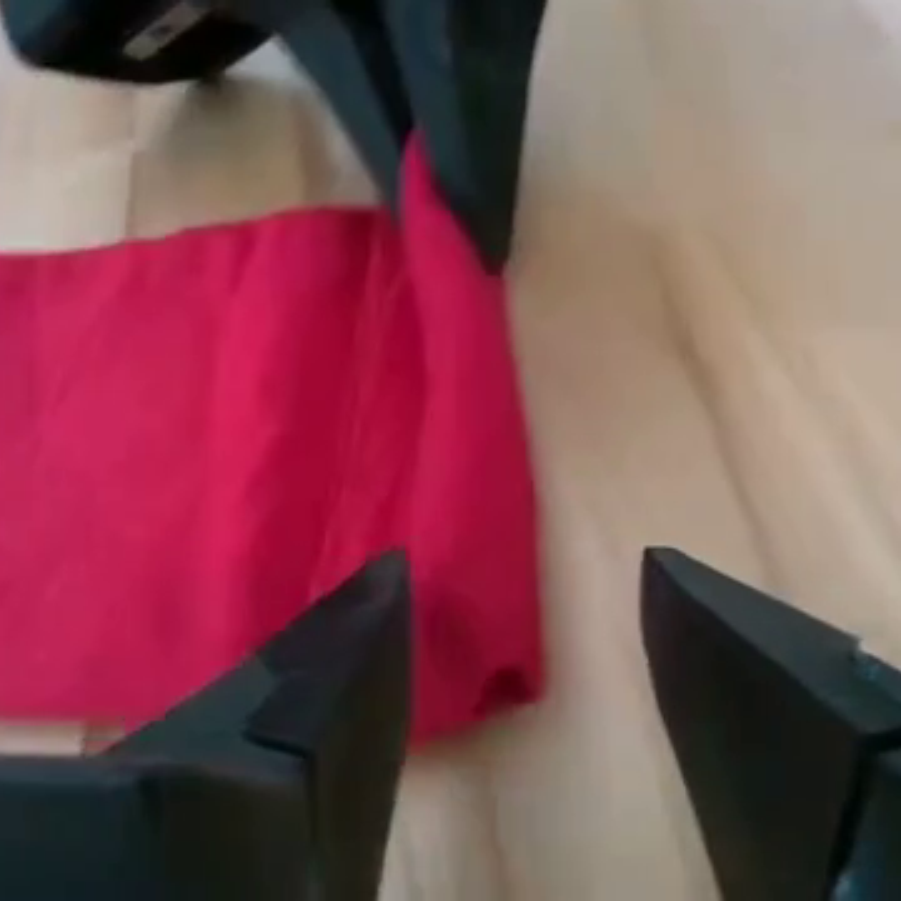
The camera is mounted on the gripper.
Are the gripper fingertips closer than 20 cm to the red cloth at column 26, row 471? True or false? True.
